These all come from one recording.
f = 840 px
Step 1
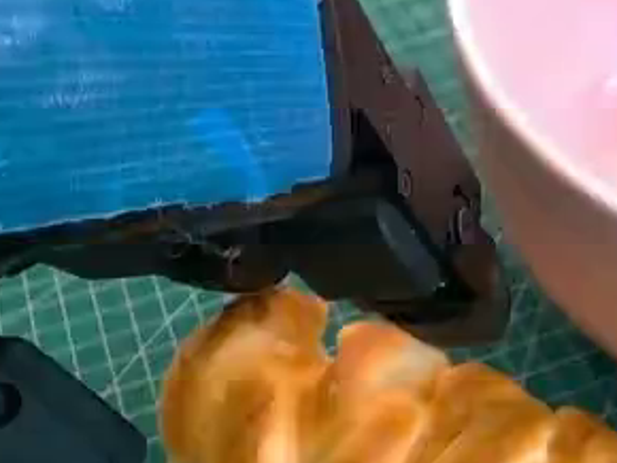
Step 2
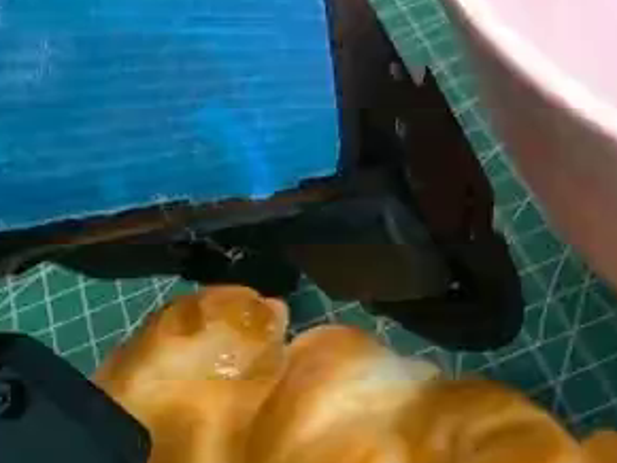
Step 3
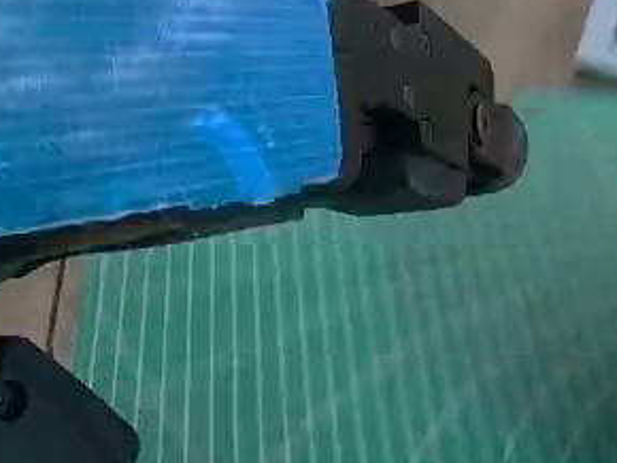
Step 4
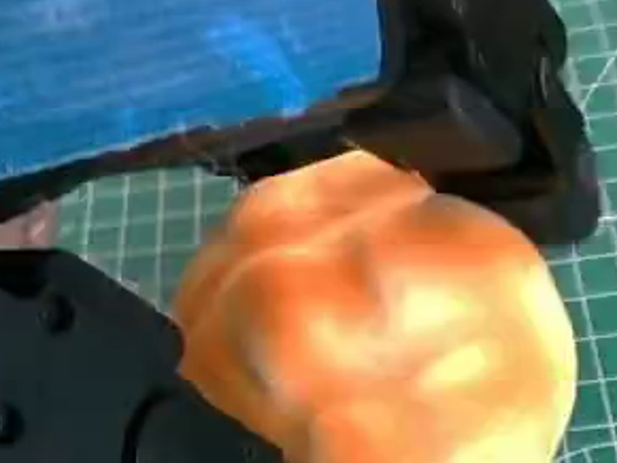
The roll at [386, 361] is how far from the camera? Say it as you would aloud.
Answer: Three inches
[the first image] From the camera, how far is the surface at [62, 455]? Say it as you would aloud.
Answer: Three inches
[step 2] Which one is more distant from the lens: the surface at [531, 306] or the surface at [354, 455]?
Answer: The surface at [531, 306]
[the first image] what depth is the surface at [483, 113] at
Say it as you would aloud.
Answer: Seven inches
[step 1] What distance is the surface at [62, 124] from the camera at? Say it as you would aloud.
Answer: Three inches
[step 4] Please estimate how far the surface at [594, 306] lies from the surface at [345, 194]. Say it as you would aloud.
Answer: Five inches
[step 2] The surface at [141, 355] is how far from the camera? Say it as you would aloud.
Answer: Six inches
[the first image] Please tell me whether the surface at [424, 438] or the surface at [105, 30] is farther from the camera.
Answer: The surface at [424, 438]
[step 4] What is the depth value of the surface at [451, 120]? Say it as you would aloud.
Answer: Three inches
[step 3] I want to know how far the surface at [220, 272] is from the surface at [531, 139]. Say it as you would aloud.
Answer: Seven inches
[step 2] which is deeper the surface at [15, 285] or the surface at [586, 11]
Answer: The surface at [15, 285]
